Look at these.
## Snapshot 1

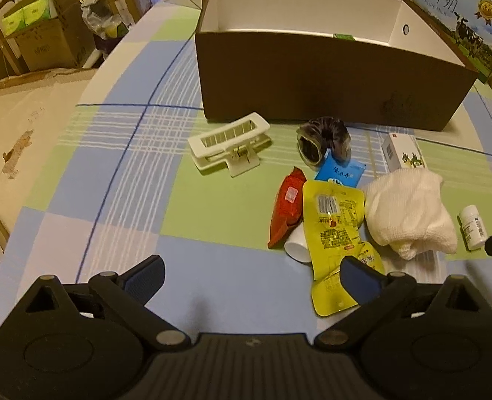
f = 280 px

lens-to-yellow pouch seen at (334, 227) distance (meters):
0.225
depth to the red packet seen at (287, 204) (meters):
0.226
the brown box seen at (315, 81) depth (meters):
0.271
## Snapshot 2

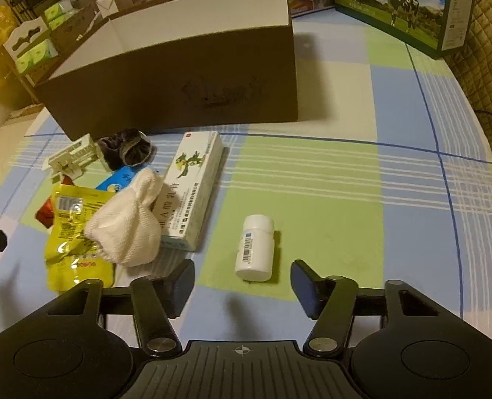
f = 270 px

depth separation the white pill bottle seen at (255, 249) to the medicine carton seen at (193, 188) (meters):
0.044
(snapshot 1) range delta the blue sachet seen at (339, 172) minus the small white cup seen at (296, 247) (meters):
0.062
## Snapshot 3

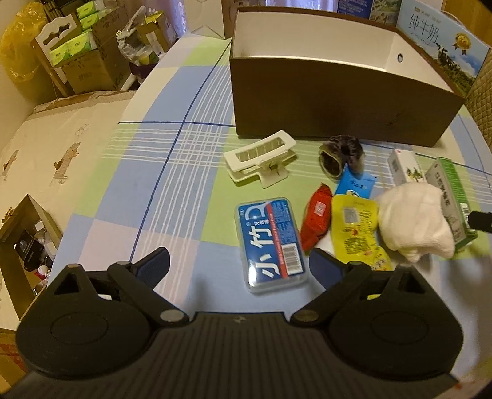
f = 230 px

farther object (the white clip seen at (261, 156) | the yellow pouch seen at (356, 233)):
white clip
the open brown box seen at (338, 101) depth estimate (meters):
0.240
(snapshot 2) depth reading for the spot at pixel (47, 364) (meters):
0.041
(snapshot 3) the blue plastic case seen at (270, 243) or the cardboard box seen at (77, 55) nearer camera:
blue plastic case
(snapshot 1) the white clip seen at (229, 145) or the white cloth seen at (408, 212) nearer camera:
white cloth
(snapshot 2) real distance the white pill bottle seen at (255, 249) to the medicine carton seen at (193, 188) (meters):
0.083
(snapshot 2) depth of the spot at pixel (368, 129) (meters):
0.283
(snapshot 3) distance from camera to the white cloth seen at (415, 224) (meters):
0.172
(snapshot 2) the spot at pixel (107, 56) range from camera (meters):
0.424
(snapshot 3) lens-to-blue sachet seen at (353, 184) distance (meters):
0.259
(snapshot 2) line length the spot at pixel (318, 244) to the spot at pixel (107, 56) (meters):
0.491
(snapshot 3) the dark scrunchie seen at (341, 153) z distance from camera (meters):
0.246
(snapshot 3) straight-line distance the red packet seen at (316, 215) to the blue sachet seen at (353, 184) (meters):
0.096
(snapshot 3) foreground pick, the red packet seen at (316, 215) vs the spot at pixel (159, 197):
red packet seen at (316, 215)
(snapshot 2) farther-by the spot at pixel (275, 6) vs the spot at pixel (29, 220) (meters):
0.086
